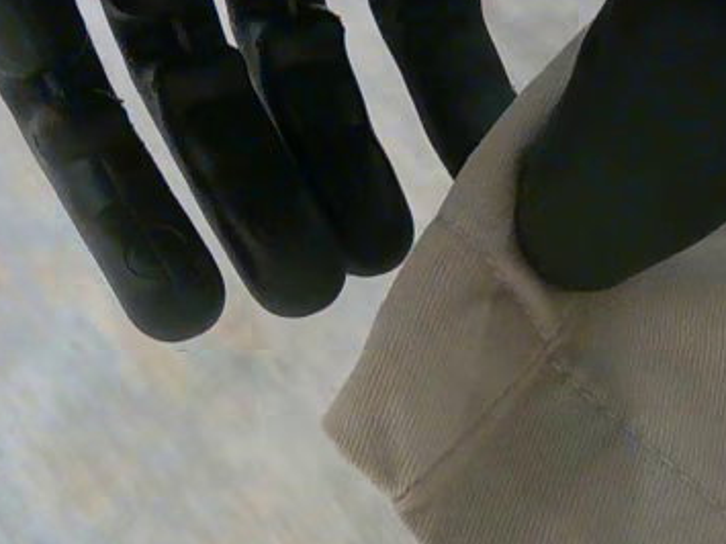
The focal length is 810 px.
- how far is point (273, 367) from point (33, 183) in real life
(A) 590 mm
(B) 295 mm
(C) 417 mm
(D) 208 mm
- D
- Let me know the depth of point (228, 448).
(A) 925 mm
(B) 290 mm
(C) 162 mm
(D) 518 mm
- D
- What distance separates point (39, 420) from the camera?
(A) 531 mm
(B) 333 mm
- A
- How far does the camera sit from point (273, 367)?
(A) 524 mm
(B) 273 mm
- A
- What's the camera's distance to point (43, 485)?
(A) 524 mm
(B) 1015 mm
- A
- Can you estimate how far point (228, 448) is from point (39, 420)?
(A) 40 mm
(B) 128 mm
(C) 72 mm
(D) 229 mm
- B
